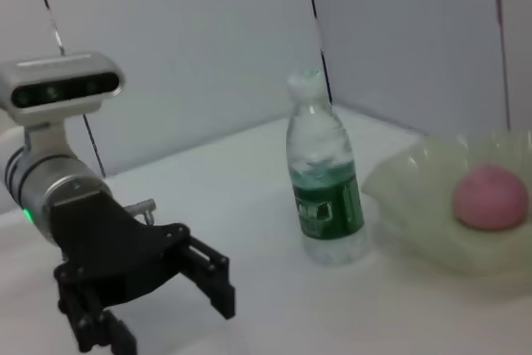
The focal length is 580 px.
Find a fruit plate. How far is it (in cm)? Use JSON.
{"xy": [411, 186], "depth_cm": 57.6}
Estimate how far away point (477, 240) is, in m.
0.51
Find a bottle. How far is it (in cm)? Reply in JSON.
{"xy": [319, 153], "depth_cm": 49.3}
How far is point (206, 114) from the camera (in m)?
0.92
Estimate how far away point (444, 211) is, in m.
0.56
